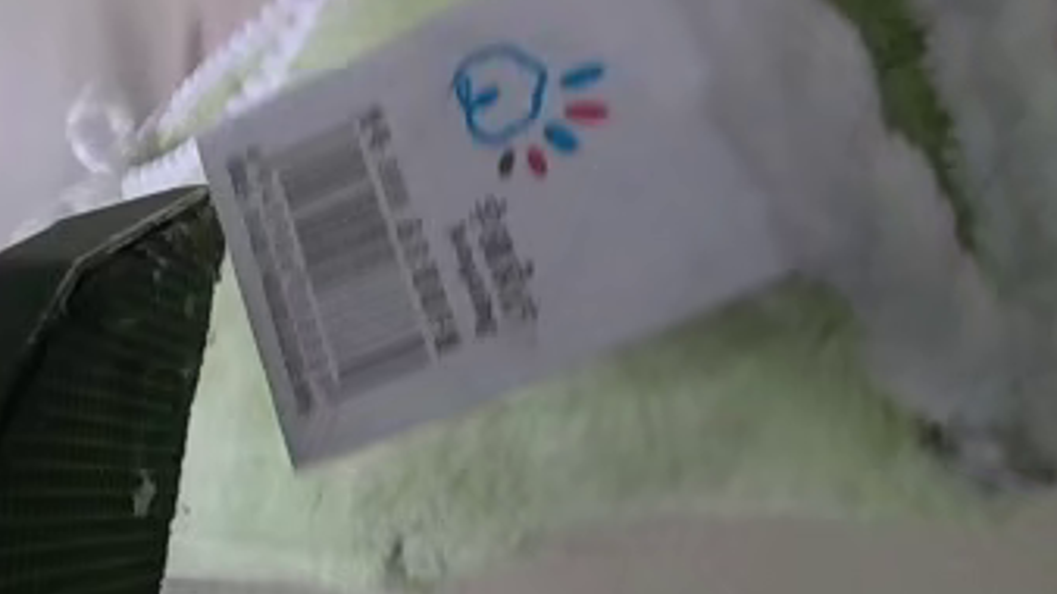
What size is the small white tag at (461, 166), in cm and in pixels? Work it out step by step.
Actual size ~ 2.7 cm
Endpoints: (407, 36), (548, 374)
Apparent size = sqrt((548 - 407)**2 + (374 - 36)**2) = 366 px
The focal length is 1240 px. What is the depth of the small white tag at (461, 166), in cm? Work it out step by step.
Depth = focal length * actual size / apparent size = 1240 * 2.7 / 366 = 9.1 cm
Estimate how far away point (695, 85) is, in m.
0.082
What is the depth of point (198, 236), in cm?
9.4
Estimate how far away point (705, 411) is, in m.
0.100
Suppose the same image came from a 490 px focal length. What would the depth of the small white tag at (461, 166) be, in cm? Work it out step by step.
Depth = focal length * actual size / apparent size = 490 * 2.7 / 366 = 3.6 cm
